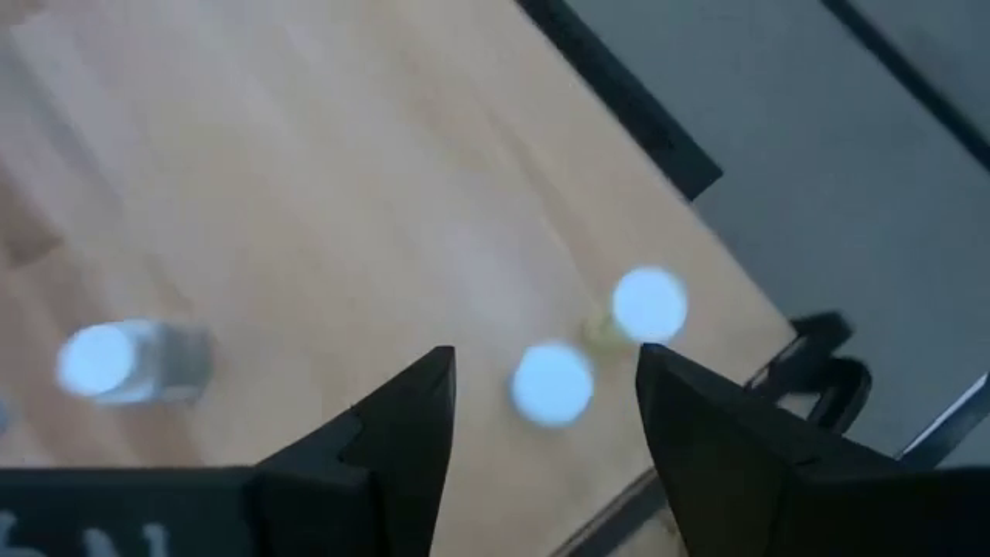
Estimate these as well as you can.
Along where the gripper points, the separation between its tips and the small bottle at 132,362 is 5.8 inches.
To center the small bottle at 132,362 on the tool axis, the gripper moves 8.6 inches left and 3.3 inches down.
